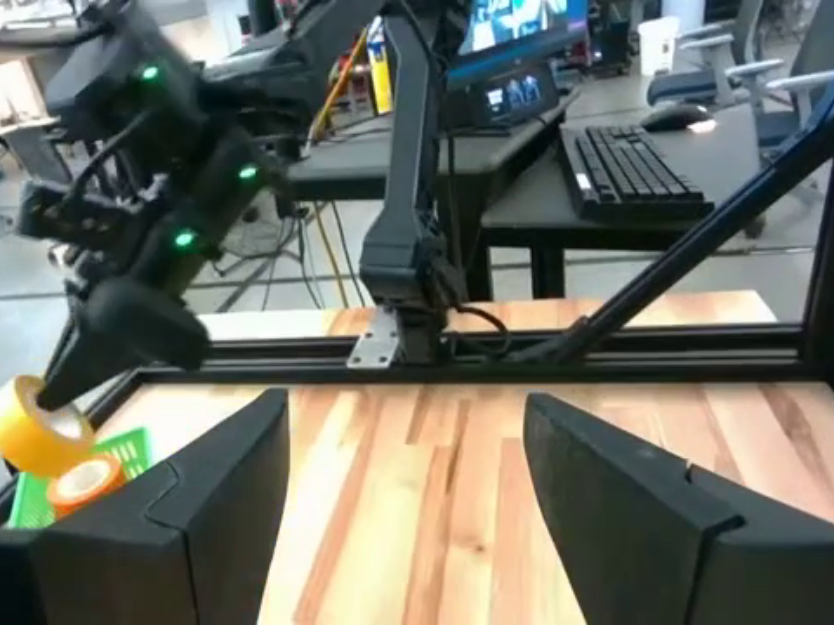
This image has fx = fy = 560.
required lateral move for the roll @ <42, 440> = left
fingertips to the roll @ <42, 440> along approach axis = 20.0 cm
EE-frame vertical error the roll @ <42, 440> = down 13.2 cm
